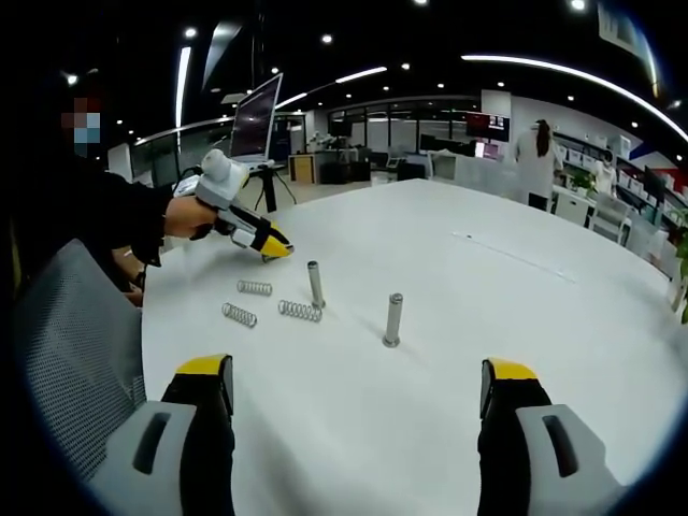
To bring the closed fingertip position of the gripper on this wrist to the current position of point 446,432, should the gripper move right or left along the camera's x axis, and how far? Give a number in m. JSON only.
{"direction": "right", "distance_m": 0.068}

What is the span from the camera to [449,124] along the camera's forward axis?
477.9 cm

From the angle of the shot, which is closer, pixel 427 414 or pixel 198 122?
pixel 427 414

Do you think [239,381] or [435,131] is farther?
[435,131]

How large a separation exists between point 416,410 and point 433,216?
50.1 cm

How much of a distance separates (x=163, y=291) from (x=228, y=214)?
0.612 ft

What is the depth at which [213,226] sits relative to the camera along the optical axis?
0.303m

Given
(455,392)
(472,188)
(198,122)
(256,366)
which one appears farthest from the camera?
(198,122)

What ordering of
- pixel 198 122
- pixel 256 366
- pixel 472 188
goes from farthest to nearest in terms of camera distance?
pixel 198 122
pixel 472 188
pixel 256 366

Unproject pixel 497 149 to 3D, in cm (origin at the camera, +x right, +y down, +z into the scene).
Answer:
(202.4, -158.5, 244.7)

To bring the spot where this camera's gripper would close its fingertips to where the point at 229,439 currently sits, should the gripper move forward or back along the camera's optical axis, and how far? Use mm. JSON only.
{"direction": "back", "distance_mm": 83}

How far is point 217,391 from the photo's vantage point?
0.054 metres

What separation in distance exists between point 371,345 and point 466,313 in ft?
0.406

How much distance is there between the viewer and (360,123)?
18.606ft

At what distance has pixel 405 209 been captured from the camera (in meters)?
0.617

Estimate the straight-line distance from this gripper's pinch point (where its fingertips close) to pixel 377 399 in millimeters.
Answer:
65

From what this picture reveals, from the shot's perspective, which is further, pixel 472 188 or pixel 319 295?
pixel 472 188

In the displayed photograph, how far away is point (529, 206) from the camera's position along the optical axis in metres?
0.737

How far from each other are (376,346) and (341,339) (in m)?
0.037

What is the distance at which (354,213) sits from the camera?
22.98 inches

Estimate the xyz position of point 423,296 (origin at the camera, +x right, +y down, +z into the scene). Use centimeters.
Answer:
(8.9, 4.3, 28.0)

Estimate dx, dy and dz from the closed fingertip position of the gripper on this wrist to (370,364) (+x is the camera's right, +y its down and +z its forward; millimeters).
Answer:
(12, 33, 69)

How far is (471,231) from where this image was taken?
0.471 meters

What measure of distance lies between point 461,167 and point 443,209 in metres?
0.666

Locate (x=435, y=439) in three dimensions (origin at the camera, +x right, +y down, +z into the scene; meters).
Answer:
(0.062, 0.133, 0.125)

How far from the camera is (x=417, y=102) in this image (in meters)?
4.909

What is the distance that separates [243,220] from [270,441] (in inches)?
12.48
